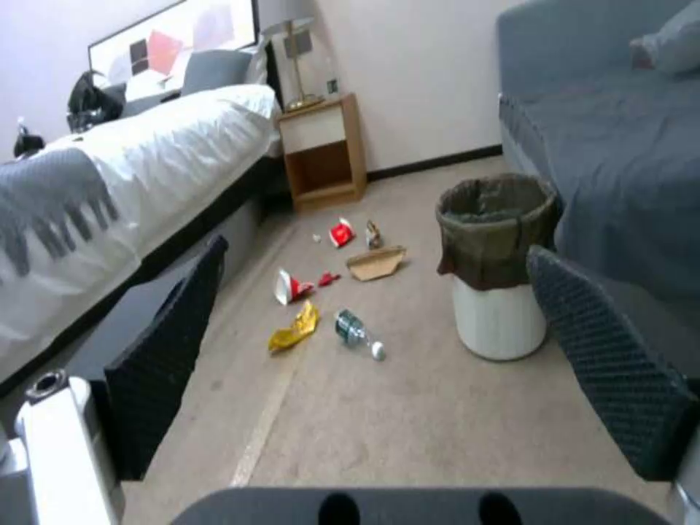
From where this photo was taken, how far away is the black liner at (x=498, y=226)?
66.3 centimetres or so.
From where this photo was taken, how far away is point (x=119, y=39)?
230.1 centimetres or so.
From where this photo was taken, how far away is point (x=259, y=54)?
202.1 centimetres or so.
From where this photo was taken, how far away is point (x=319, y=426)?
76.2 centimetres or so.
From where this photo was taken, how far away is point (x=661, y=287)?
63.8 centimetres or so.
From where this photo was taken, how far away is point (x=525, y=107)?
121.6 centimetres or so.
